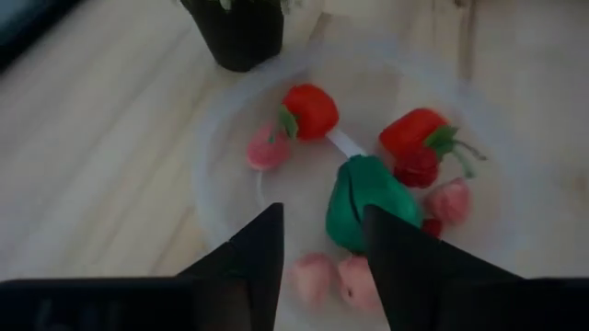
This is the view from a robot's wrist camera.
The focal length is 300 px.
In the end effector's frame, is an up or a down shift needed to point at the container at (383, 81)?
up

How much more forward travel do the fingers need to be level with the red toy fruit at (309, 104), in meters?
0.101 meters

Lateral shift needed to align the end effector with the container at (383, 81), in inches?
right: 2.5 inches

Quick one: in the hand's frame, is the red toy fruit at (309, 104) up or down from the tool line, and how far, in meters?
up: 0.028 meters

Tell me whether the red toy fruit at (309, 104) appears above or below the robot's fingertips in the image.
above

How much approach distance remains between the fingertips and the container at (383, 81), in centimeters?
16.6 centimeters

